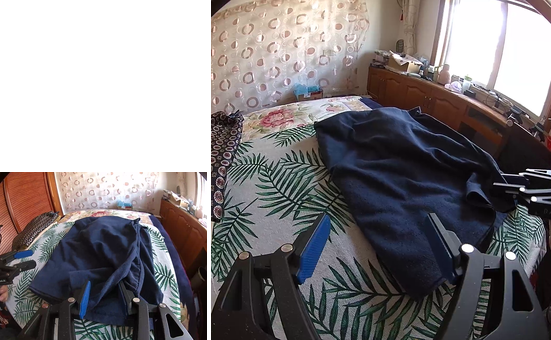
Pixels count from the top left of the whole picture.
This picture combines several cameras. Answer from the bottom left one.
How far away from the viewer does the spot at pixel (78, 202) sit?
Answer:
1824 millimeters
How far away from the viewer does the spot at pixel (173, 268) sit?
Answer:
171 millimeters
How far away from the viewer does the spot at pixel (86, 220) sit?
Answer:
325 millimeters
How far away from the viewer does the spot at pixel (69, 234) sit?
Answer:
290 millimeters
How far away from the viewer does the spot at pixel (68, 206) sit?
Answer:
1912 millimeters
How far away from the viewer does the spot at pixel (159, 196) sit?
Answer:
1377 millimeters
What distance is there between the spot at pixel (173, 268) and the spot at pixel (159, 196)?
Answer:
2103 millimeters
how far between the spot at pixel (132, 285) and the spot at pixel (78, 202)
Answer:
2264 millimeters
